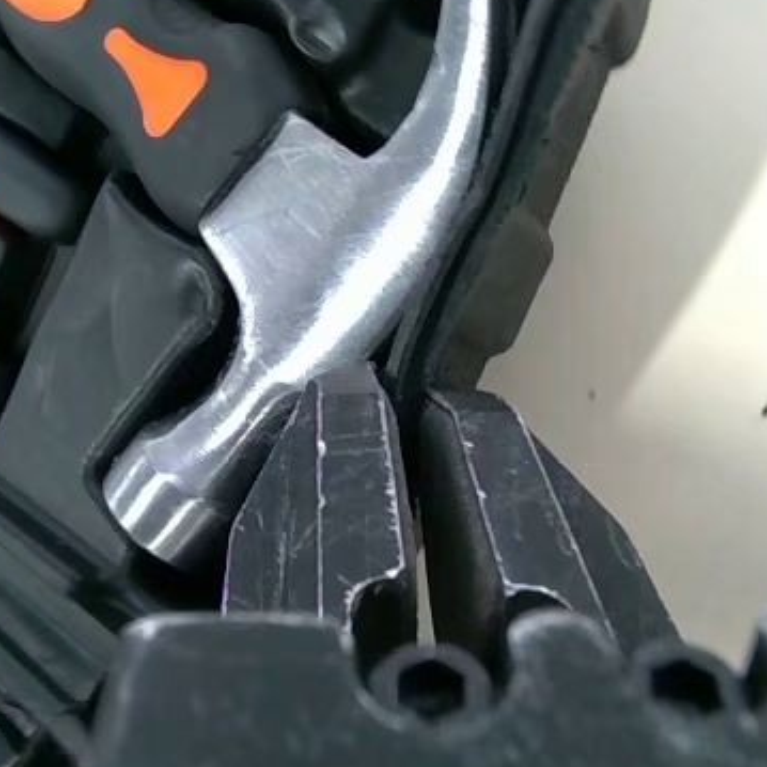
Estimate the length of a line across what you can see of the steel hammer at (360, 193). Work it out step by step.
Real size ≈ 8.5 cm
Endpoints: (122, 525), (495, 6)
Size in pixels = sqrt((495 - 122)^2 + (525 - 6)^2) = 639 px
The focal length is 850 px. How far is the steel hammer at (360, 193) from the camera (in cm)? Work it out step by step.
Distance from the camera = focal length * real size / size in pixels = 850 * 8.5 / 639 = 11.3 cm
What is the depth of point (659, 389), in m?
0.12
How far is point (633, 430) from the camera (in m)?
0.12
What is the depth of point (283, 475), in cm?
7.6
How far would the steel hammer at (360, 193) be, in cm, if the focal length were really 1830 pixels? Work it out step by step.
Distance from the camera = focal length * real size / size in pixels = 1830 * 8.5 / 639 = 24.3 cm
